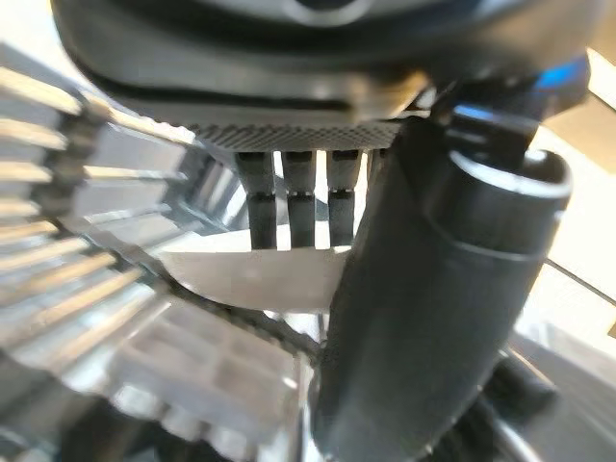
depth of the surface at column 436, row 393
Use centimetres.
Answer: 6.4
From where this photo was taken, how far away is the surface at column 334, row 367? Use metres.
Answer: 0.074
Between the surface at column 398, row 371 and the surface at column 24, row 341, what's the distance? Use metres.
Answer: 0.114
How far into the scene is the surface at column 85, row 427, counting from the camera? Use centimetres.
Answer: 7.5
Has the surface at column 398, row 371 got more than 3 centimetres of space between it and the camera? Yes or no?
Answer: Yes.
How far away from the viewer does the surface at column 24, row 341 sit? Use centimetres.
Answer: 9.2
